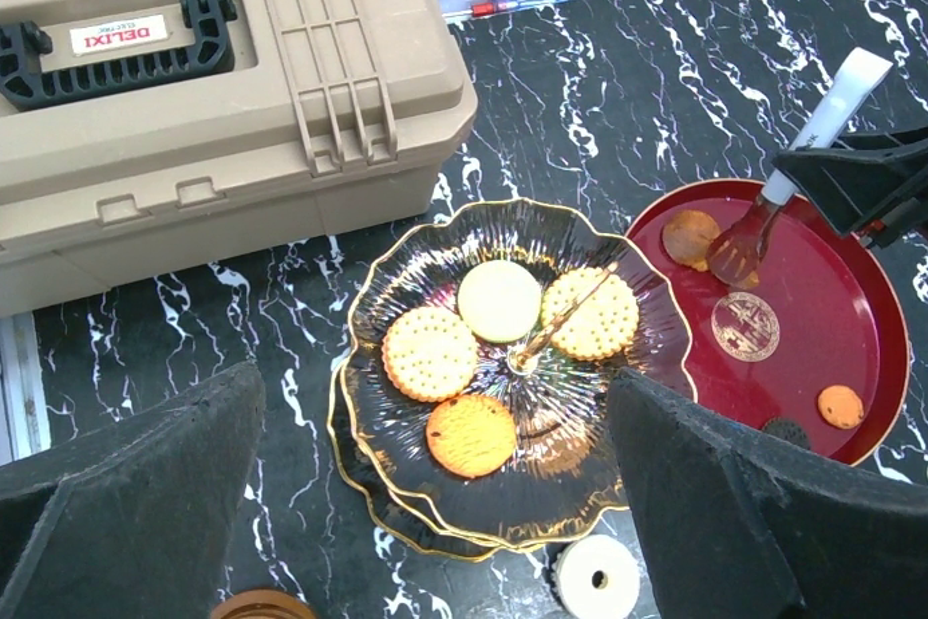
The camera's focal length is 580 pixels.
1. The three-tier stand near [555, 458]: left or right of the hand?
Right
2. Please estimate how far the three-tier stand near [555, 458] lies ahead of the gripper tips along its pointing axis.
About 4cm
